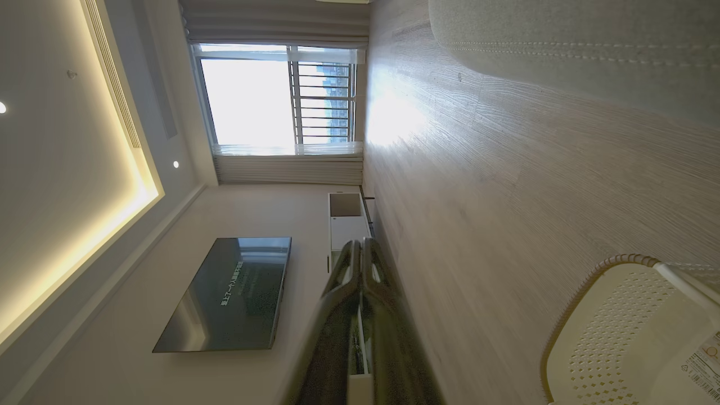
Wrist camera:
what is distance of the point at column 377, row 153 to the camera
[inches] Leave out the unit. 103.9
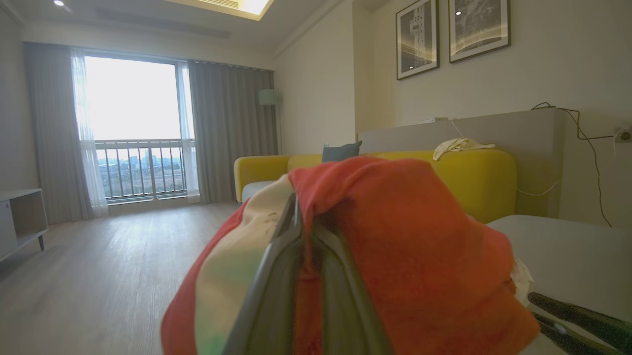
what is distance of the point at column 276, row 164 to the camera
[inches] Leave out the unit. 113.7
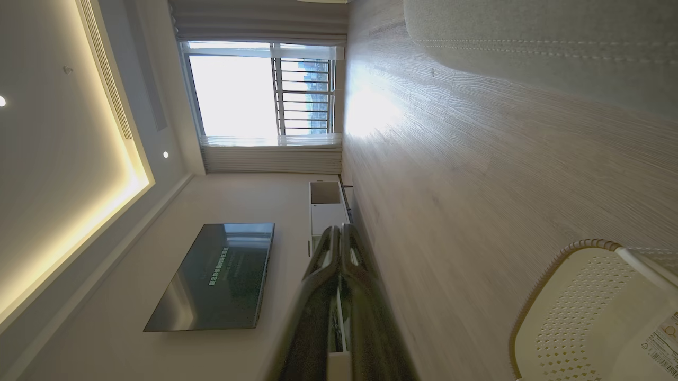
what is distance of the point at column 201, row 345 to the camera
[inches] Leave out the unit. 66.2
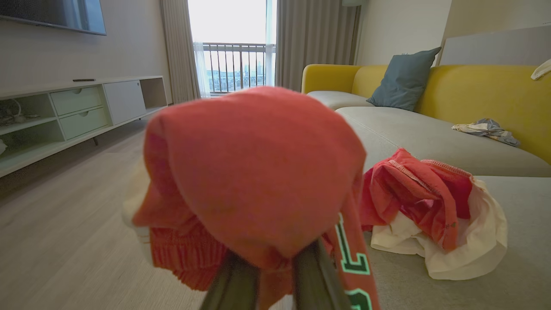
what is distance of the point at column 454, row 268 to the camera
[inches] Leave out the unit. 9.5
